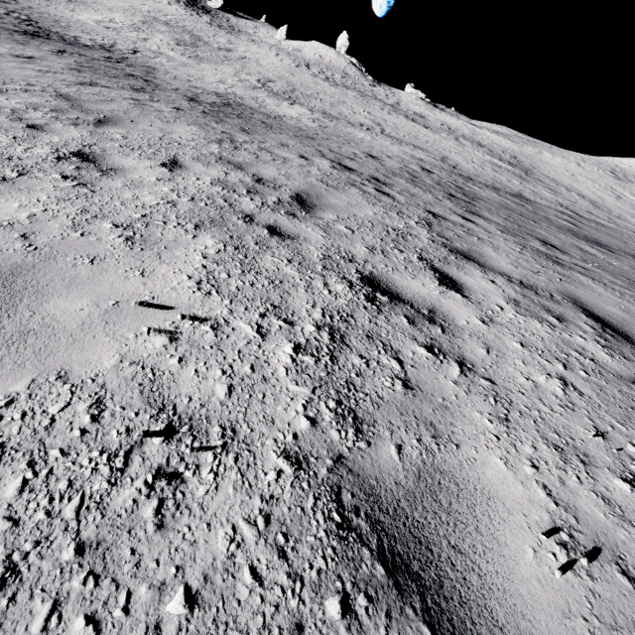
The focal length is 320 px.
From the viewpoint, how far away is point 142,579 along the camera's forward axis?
1.03m

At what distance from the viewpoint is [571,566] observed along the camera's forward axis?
139 centimetres

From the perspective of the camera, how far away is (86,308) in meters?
1.95

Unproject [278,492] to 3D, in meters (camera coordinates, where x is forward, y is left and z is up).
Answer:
(1.34, 0.17, -0.74)

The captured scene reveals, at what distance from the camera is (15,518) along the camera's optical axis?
3.55 ft

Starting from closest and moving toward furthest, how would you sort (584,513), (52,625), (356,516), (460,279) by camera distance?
1. (52,625)
2. (356,516)
3. (584,513)
4. (460,279)

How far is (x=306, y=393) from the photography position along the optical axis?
181cm

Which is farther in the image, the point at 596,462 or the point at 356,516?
the point at 596,462

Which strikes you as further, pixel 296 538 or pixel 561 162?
pixel 561 162

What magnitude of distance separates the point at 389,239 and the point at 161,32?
153ft

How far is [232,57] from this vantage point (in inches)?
1321

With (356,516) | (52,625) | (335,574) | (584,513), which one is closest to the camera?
(52,625)

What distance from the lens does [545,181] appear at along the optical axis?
2602cm

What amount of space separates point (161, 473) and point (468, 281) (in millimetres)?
3637

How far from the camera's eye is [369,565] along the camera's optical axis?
121cm

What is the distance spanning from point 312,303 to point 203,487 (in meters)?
1.57

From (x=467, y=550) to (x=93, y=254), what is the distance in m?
2.95

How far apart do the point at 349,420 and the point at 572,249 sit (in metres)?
8.44

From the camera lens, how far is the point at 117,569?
1038 millimetres

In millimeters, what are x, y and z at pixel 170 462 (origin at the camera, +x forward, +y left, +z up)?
(1336, 620, -612)

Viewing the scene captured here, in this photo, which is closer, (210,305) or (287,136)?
(210,305)

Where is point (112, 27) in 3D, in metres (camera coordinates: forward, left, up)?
(30.06, 19.40, 27.48)

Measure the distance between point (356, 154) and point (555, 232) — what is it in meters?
7.13
